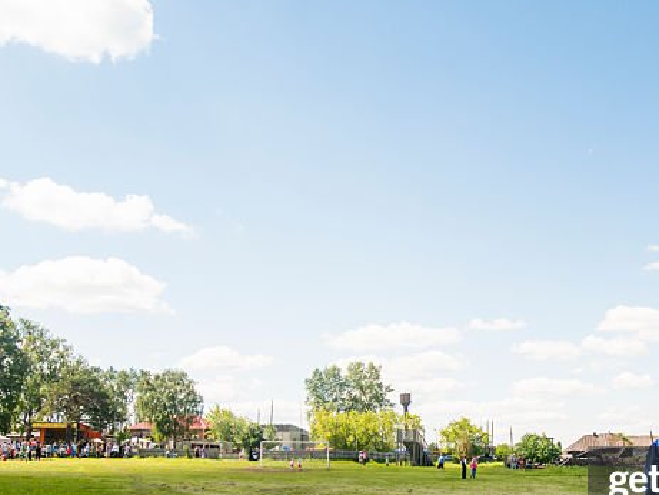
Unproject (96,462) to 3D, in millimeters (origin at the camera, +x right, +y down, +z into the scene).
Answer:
(-18781, 18317, 55597)

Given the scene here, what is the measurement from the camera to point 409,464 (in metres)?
68.2

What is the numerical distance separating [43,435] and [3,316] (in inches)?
593

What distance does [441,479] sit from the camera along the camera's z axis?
34467mm

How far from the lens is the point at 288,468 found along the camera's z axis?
47.0 meters

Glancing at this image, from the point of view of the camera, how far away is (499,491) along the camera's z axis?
2616 centimetres

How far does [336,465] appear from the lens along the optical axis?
183 feet

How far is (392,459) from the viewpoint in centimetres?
7568

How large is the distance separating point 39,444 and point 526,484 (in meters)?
64.7

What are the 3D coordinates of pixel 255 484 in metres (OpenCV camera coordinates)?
(-3.09, 10.48, 27.88)

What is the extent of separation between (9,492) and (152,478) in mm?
10905

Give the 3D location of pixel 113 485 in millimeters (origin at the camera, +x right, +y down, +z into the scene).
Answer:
(-8209, 9513, 25964)

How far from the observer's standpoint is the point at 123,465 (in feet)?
165

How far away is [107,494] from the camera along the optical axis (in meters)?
21.8

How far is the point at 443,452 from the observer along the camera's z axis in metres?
72.5
